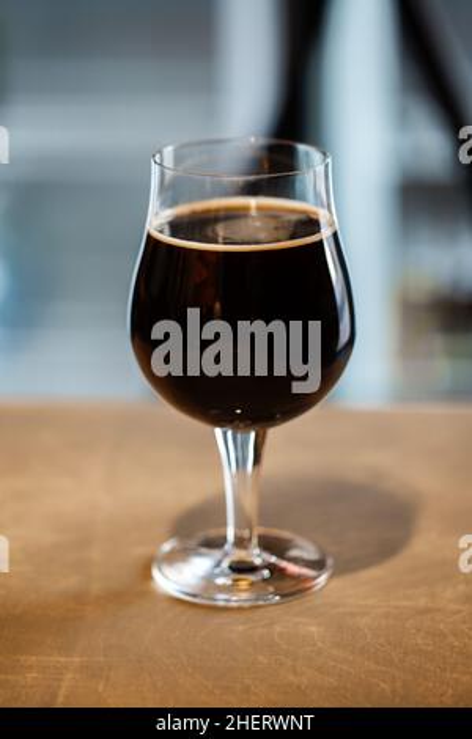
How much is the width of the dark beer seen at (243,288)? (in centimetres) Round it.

9

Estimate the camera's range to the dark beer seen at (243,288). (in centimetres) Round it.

73

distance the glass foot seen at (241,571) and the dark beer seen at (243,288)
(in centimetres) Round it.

12

